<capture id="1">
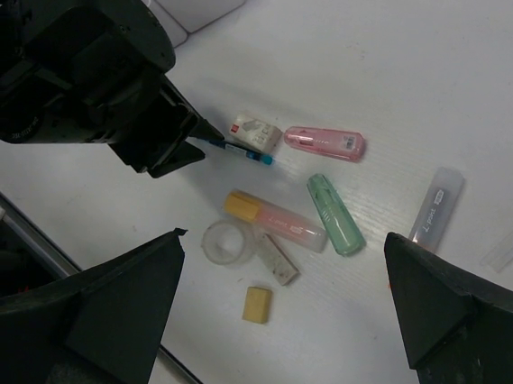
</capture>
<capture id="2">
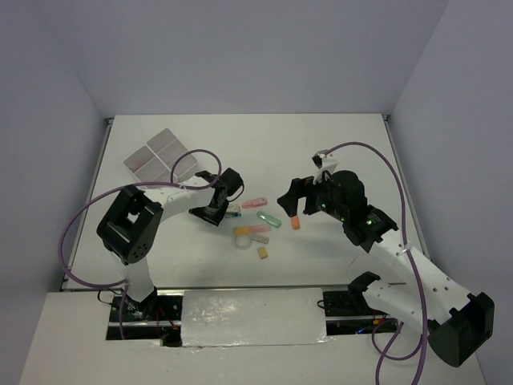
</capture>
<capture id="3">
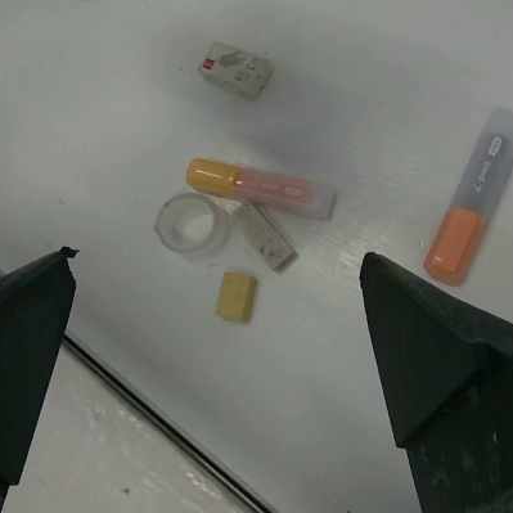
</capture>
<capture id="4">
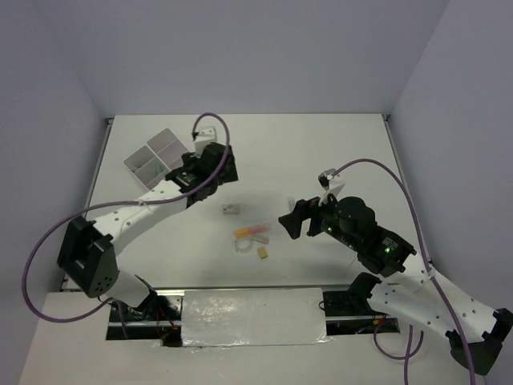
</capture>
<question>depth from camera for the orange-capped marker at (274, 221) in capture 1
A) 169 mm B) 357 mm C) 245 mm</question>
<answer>B) 357 mm</answer>
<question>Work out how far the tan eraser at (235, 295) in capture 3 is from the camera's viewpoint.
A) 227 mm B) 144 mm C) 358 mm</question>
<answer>C) 358 mm</answer>
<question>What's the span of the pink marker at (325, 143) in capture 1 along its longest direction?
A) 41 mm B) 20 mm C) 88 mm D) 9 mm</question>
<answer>C) 88 mm</answer>
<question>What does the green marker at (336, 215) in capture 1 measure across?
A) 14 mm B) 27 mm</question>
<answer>B) 27 mm</answer>
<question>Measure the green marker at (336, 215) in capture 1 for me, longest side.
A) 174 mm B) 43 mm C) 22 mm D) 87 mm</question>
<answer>D) 87 mm</answer>
